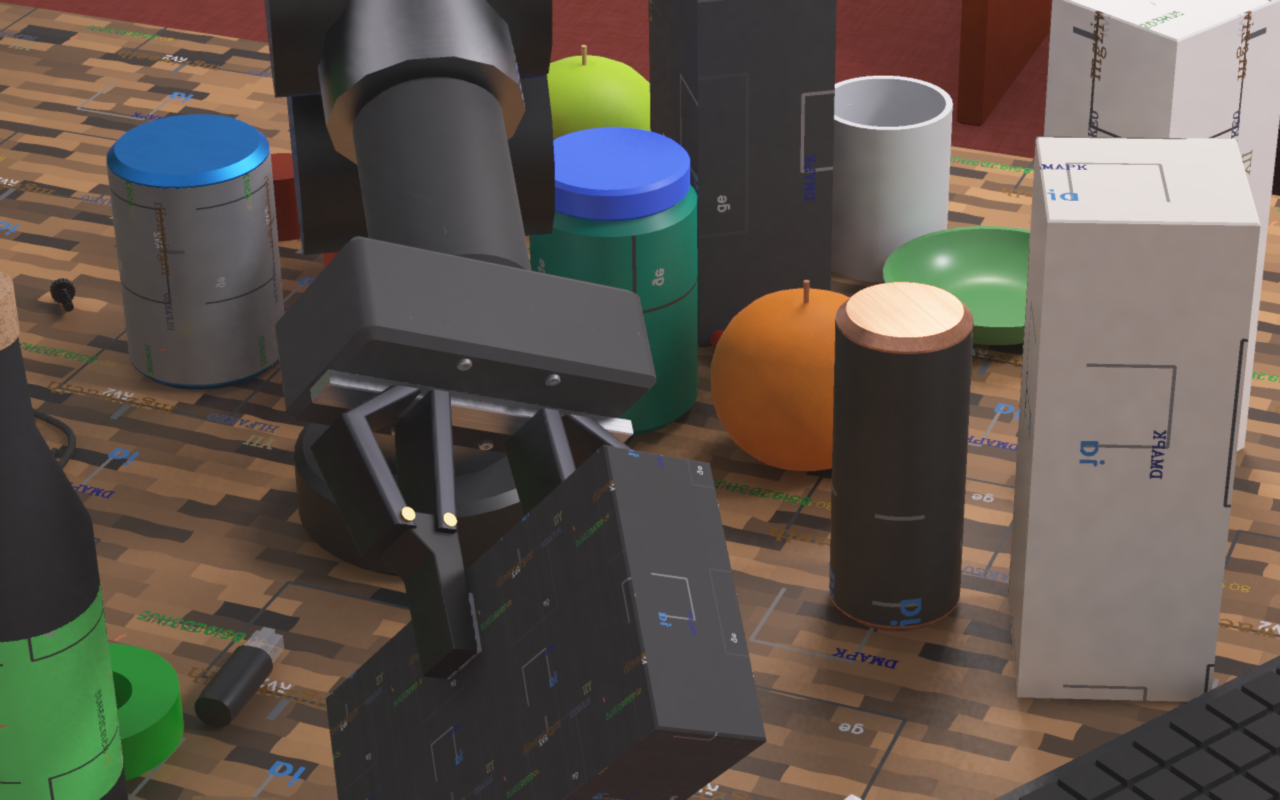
At what distance from the camera does the can at <197, 249> appear in metres? A rough figure will do.
1.3 meters
The box at <572, 657> vs the bolt at <63, 293>, which is nearer the lens?
the box
Determine whether the spot at pixel <848, 67> is positioned farther from the camera than the spot at pixel <669, 71>.
yep
How far off is the spot at pixel <875, 268> from whoever took this picture in metres? A rough figure will do.
1.4 meters
From the spot at pixel <1183, 74>, how far is the bolt at <63, 293> in metres? A rough figure will do.
0.6 meters
